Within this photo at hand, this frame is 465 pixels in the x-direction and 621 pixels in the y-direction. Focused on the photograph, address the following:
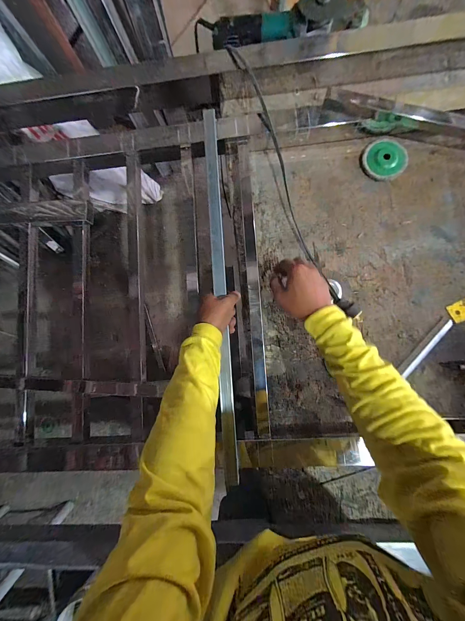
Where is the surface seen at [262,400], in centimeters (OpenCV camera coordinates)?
(6.0, 17.9, 49.6)

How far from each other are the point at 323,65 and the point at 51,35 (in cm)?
134.2

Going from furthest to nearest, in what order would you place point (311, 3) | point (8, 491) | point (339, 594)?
point (8, 491) → point (311, 3) → point (339, 594)

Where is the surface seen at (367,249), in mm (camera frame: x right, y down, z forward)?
(300, -136, 551)

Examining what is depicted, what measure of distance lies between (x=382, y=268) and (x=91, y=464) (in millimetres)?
1333

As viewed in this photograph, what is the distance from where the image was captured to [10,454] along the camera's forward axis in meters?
1.299

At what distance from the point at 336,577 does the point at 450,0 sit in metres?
1.146

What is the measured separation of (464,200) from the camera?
544mm

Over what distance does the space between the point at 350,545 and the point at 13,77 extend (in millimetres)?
1673

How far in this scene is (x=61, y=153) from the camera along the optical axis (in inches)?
45.96

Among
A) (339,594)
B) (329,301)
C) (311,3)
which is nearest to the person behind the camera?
(339,594)

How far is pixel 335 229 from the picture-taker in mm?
560

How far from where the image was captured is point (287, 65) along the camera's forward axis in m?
0.576

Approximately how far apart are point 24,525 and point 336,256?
6.510ft

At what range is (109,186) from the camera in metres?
1.285

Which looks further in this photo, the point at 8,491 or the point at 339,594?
the point at 8,491

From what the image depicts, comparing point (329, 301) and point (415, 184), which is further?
point (415, 184)

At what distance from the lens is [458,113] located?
0.528 meters

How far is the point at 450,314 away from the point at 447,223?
0.203 metres

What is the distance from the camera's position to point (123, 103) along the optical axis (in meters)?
1.463

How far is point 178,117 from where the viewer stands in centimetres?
121.2

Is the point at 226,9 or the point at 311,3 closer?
the point at 311,3

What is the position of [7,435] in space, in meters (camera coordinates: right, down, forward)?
(-1.149, 0.639, 1.266)
